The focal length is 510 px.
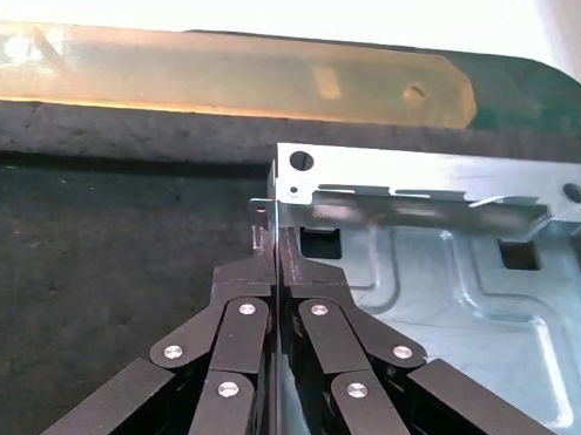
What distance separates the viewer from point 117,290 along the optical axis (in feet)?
0.583

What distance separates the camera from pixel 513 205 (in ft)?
0.579

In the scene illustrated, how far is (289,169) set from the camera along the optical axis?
0.545 feet

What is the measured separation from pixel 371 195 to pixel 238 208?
2.21 inches

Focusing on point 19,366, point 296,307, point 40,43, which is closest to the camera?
point 296,307

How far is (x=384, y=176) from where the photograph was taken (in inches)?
6.71

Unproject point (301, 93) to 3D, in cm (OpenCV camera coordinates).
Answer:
(0.4, -5.5, 23.1)

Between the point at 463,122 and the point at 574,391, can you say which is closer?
the point at 574,391

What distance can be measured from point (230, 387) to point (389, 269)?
0.103 m

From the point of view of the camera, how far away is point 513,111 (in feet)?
0.838

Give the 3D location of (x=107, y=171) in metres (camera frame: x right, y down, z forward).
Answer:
(-0.072, -0.018, 0.196)

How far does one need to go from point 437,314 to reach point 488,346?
0.063ft

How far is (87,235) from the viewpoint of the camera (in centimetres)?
18.4

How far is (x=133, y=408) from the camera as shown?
8.2 cm

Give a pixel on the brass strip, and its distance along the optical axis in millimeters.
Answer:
(93, 67), 215 millimeters

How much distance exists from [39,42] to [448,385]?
211 mm

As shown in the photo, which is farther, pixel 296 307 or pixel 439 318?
pixel 439 318

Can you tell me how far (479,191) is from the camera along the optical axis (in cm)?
17.4
